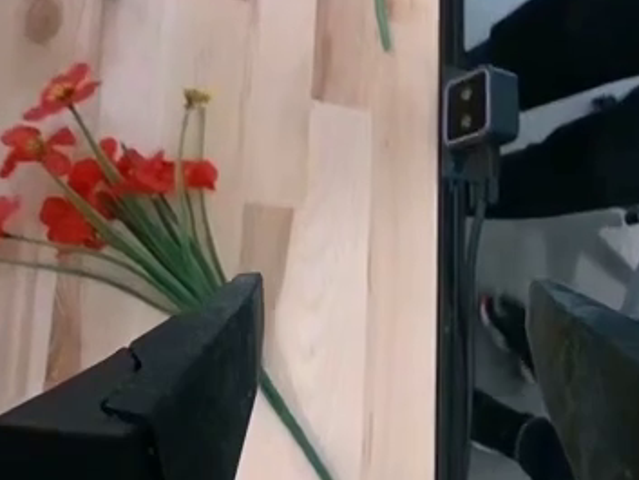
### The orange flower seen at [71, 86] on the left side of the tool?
Yes.

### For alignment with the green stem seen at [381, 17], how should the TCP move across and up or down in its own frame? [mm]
The in-plane displacement from the gripper axis to the green stem seen at [381, 17] amounts to 9 millimetres to the right and 40 millimetres up.

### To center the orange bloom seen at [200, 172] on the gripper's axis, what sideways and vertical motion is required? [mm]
It's 93 millimetres to the left and 37 millimetres down in the gripper's frame.

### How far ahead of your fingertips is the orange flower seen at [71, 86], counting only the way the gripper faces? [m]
Around 0.169 metres forward.

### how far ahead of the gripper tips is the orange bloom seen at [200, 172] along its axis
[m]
0.209 metres from the fingertips.

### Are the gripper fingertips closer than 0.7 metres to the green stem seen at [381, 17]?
Yes.

